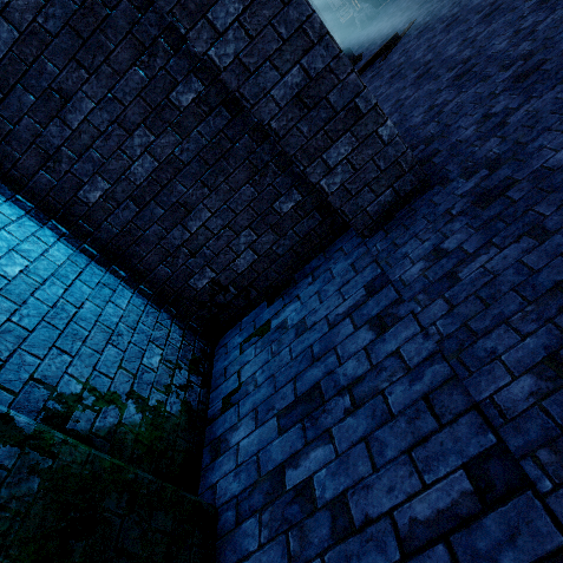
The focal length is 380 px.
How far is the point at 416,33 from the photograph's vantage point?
9.26 m

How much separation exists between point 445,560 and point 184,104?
4.27 meters

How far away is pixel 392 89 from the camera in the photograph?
24.7 feet

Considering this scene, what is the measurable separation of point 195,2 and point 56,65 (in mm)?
1562

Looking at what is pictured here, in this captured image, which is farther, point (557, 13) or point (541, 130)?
point (557, 13)

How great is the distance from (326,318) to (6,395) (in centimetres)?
266

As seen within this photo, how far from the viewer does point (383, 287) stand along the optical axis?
3.56 metres

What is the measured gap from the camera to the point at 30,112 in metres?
3.95

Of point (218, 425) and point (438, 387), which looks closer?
point (438, 387)

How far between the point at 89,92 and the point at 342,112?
2.52 meters

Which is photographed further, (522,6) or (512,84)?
(522,6)

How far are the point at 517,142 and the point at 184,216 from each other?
143 inches

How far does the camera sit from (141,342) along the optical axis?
14.0 ft

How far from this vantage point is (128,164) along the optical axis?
4240 mm

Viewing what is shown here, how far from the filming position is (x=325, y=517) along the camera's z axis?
96.0 inches

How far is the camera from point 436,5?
979 centimetres

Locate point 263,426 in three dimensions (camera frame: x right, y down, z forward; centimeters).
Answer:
(-15, 132, 348)

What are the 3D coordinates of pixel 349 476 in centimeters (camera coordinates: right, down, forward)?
(46, 128, 248)

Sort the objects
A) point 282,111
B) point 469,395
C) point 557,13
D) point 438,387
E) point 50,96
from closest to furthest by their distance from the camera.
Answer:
point 469,395 < point 438,387 < point 282,111 < point 50,96 < point 557,13

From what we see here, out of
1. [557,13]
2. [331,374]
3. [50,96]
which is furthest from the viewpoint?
[557,13]

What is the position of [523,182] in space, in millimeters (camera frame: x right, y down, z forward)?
(2062, -843, 3029)

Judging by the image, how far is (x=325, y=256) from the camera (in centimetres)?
485

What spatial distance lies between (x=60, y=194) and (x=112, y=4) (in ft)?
6.44
